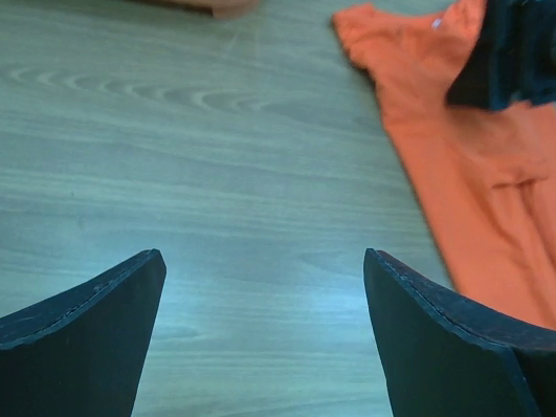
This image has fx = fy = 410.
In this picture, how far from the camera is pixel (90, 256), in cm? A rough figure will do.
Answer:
32 cm.
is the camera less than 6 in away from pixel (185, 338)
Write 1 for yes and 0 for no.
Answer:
0
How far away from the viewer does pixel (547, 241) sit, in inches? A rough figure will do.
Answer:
17 in.
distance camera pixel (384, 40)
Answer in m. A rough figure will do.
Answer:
0.45 m.
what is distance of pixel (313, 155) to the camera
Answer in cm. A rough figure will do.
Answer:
39 cm.
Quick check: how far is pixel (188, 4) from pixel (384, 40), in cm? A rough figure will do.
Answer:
21 cm.
